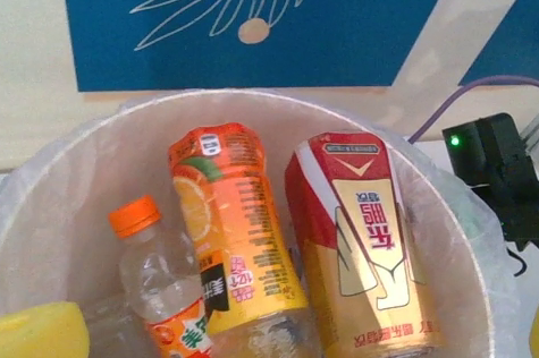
### If the orange bottle at pixel x=234, y=261 and the red-and-gold bottle at pixel x=364, y=249 were swept rightward together in the camera's view, which of the orange bottle at pixel x=234, y=261 or the red-and-gold bottle at pixel x=364, y=249 would be at the back, liable to be bumped from behind?
the orange bottle

### Does the red-and-gold bottle at pixel x=364, y=249 sit sideways between the orange bottle at pixel x=234, y=261 and the image's left edge?
no

